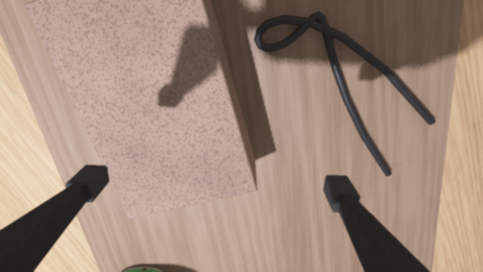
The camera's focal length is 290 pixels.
- Say whether the surface at (x=59, y=129) is less than 9 inches from the pincer tips. Answer yes or no.
= yes
- Distance from the end of the fingers to the surface at (x=222, y=106), please. Answer in inches. Digits only.
= 2.4
- Along the gripper's pointing direction, would the surface at (x=164, y=13) lie beyond a 1 inch advance? Answer yes or no.
= yes
- Figure out if the end effector must move up or down in its own image frame to point at the surface at (x=164, y=13).
= up
- To get my fingers lined up with the surface at (x=164, y=13), which way and how far do I move sideways in inches? Digits only. Positive means right.
= -1.2
